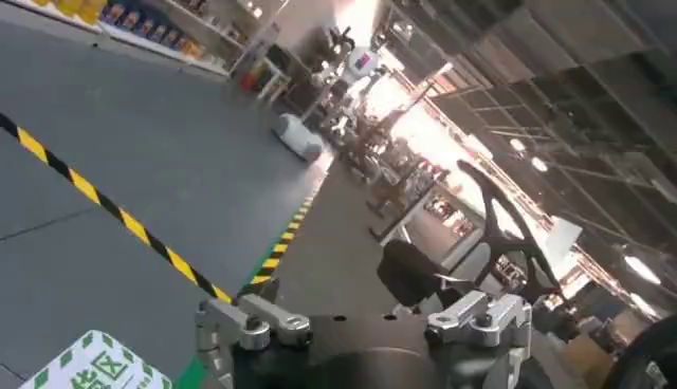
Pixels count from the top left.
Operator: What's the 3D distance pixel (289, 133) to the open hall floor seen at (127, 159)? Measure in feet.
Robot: 7.5 ft
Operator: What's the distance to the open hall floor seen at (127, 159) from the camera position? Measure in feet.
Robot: 4.0 ft
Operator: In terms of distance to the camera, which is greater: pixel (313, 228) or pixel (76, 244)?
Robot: Pixel (313, 228)
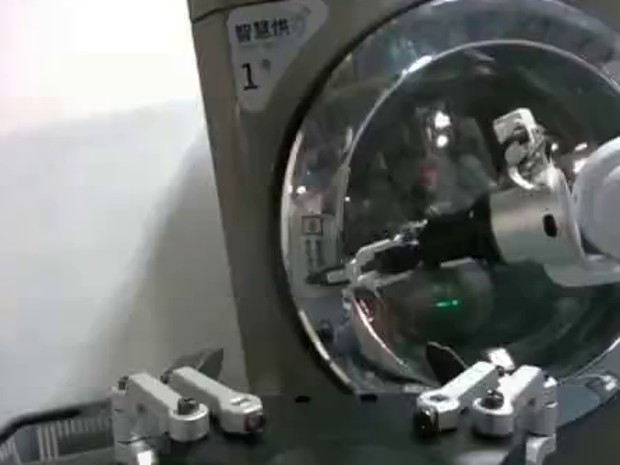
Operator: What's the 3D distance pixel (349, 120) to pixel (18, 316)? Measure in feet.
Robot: 4.4 ft
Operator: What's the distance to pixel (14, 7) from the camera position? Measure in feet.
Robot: 4.3 ft
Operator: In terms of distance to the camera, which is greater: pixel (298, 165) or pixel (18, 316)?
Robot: Pixel (18, 316)
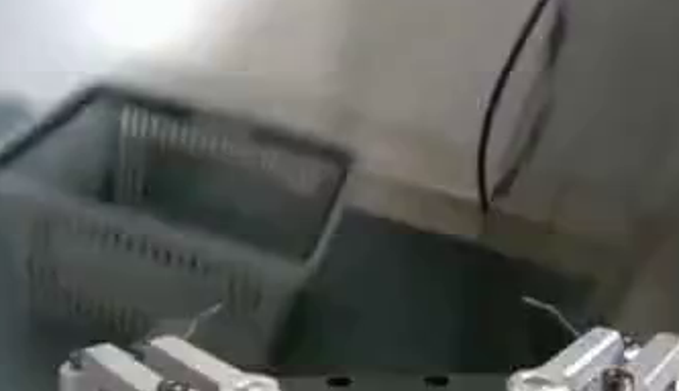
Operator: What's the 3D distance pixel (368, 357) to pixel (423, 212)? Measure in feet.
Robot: 1.3 ft
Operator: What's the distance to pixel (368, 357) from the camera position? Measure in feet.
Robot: 3.4 ft
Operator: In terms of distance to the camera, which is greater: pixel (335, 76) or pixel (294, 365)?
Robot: Pixel (335, 76)
